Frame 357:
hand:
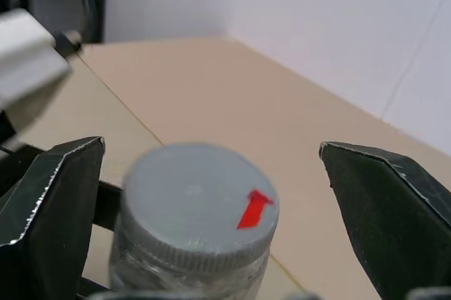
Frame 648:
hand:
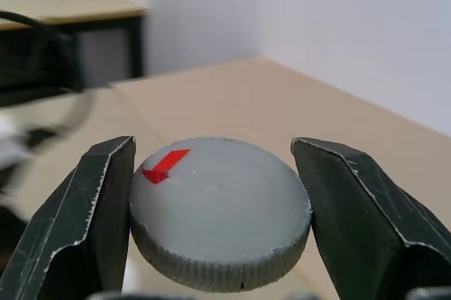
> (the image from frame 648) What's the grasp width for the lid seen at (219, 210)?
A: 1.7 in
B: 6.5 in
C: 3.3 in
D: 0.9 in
A: 1.7 in
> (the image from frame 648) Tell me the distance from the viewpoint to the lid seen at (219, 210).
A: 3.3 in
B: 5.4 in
A: 3.3 in
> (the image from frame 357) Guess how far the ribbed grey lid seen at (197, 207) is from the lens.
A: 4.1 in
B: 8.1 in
A: 4.1 in
